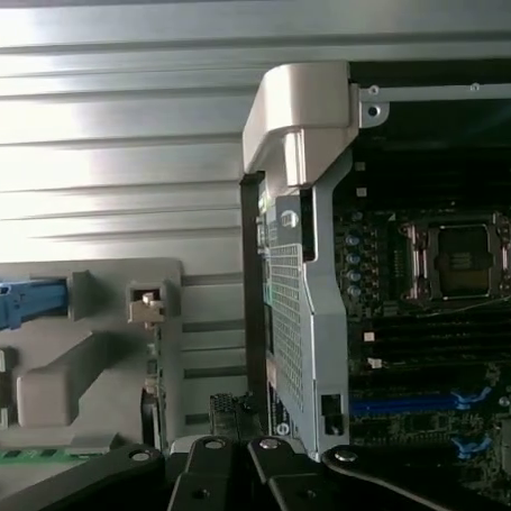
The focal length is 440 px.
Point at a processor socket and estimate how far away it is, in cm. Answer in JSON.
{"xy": [459, 253], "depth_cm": 36.1}
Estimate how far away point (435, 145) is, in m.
0.351
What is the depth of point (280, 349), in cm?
29.9
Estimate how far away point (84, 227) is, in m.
0.372
